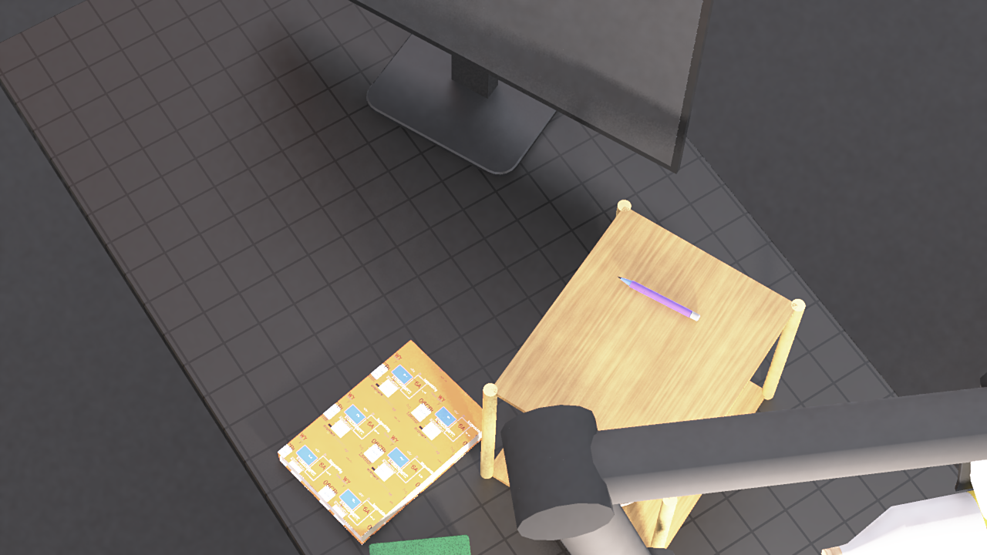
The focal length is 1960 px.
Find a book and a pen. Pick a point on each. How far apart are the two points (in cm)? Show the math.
Book: pixel (385, 441), depth ≈ 226.3 cm
Pen: pixel (661, 299), depth ≈ 211.5 cm
Difference in the image plane ≈ 34.8 cm
Depth difference = 226.3 − 211.5 = 14.8 cm
Straight-line distance = √(difference in the image plane² + depth difference²) = √(34.8² + 14.8²) = 37.8 cm
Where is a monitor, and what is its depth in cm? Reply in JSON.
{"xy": [541, 69], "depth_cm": 235.3}
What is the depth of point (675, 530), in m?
2.241
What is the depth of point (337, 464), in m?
2.249
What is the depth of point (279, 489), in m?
2.261
